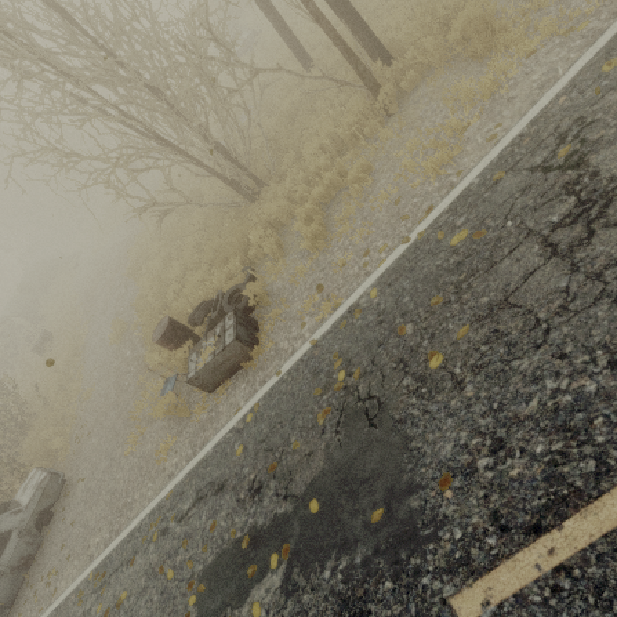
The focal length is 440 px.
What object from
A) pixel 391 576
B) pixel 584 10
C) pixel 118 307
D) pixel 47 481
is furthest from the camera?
pixel 118 307

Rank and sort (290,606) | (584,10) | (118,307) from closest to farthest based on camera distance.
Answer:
1. (290,606)
2. (584,10)
3. (118,307)

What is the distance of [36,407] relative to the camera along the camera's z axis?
16.1 meters

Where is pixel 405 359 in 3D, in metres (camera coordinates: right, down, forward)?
(0.98, 0.54, 4.49)

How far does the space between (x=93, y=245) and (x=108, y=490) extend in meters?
24.7

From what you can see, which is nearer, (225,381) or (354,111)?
(225,381)

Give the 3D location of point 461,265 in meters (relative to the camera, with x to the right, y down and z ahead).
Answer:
(1.57, -0.42, 4.66)

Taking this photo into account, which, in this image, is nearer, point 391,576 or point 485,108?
point 391,576

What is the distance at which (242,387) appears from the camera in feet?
22.5

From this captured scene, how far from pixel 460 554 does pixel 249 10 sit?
28054 millimetres

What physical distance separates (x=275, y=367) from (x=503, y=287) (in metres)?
3.42

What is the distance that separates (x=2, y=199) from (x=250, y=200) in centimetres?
3300

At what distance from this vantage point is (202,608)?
4584 mm

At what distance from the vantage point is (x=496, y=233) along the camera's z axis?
4557 millimetres

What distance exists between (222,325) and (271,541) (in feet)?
12.4

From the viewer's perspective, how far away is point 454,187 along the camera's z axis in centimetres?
555

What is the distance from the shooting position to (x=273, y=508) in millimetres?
4646

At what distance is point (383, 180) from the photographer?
7086 mm

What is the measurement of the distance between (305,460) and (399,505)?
1368 millimetres

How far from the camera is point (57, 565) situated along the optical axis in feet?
27.8

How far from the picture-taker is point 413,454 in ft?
12.4

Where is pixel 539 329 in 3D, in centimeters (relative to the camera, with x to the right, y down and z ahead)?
(186, 18, 362)

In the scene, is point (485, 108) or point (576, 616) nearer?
point (576, 616)
